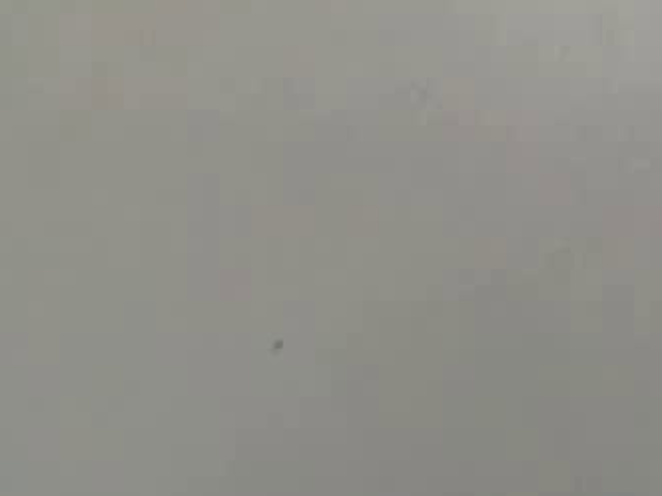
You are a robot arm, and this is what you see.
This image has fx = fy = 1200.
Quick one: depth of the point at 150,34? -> 0.287 m.
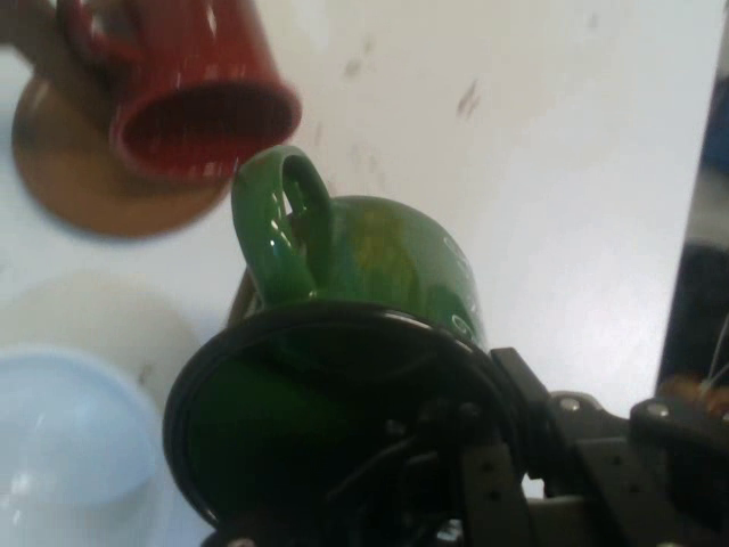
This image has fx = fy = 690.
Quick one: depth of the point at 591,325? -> 0.430 m.
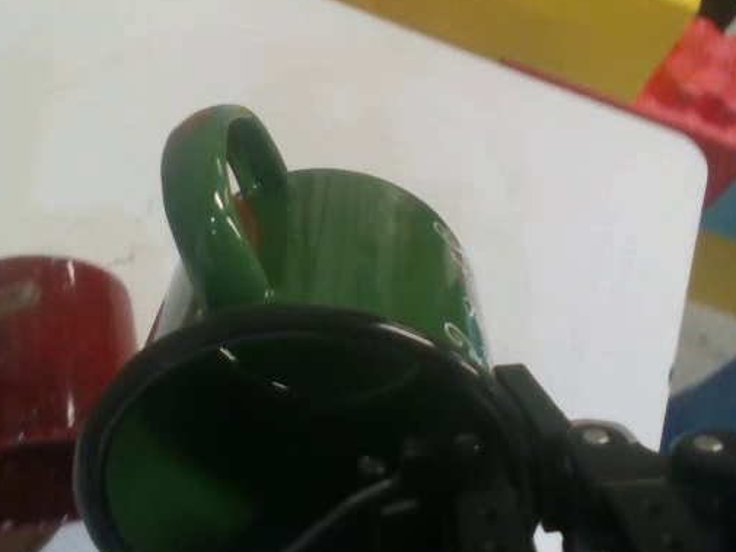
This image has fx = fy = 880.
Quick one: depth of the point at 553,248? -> 0.571 m.
